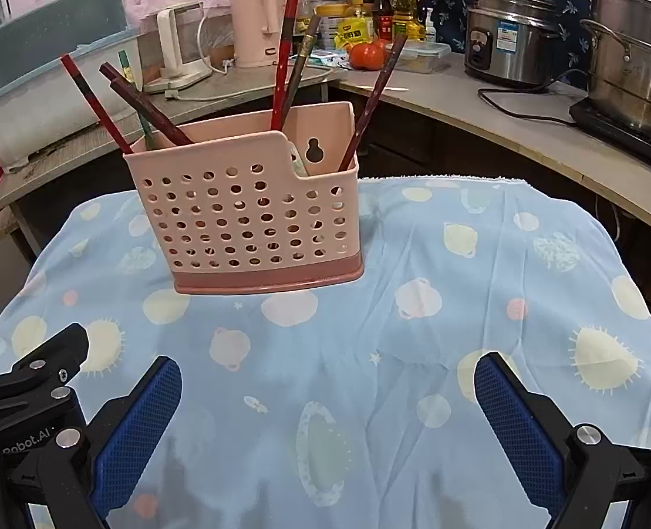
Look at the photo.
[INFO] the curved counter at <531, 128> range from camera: 21.5 inches.
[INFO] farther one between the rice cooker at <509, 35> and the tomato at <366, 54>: The tomato.
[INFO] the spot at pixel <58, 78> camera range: 19.1 inches.
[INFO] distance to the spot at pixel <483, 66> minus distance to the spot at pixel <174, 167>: 19.5 inches.
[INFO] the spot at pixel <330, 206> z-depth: 11.3 inches.
